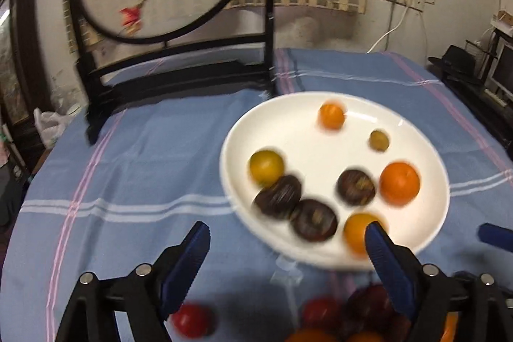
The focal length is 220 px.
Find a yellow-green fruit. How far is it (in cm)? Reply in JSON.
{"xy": [267, 165], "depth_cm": 20.4}
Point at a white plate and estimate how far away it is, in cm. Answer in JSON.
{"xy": [285, 123], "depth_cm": 29.4}
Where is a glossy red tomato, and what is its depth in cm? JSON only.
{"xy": [192, 321], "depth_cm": 11.9}
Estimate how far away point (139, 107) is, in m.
0.339
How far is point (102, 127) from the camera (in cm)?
30.6
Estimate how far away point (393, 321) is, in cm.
11.5
